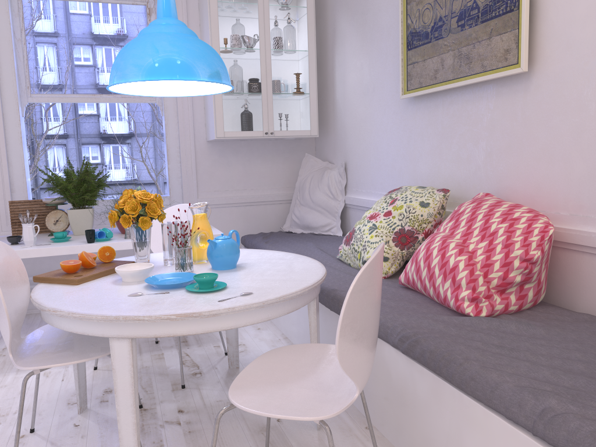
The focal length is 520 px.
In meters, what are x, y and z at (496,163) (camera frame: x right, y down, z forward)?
(0.91, -0.28, 2.37)

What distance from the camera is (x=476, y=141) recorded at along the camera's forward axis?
2486mm

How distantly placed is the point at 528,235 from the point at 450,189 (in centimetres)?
83

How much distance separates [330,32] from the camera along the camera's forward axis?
4016 millimetres

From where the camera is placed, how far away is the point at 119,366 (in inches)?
63.3

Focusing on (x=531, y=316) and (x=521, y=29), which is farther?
(x=521, y=29)

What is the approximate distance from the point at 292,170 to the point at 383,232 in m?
1.98

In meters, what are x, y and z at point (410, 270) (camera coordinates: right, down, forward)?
(0.48, 0.20, 2.21)

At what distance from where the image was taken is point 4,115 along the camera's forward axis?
3.72 m

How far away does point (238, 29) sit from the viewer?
148 inches

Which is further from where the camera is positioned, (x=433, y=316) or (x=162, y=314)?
(x=433, y=316)

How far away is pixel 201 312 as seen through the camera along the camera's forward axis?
1.57 m

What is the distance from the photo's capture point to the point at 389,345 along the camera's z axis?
1.90 metres

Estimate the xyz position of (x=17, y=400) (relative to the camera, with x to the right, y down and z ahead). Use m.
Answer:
(-1.31, 0.83, 2.41)

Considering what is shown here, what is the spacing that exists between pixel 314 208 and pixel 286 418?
284 centimetres

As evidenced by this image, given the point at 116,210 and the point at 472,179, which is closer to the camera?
the point at 116,210

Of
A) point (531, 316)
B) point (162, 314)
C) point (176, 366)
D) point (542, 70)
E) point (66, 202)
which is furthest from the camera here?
point (66, 202)

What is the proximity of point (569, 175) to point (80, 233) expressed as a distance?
9.42 ft

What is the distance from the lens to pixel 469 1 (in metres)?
2.36

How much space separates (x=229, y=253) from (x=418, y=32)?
1610 millimetres

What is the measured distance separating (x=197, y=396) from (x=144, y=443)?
0.41 m

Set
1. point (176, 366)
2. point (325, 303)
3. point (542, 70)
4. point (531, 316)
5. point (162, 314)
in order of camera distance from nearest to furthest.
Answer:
point (162, 314) < point (531, 316) < point (542, 70) < point (325, 303) < point (176, 366)

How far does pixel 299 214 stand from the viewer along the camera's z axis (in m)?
4.12
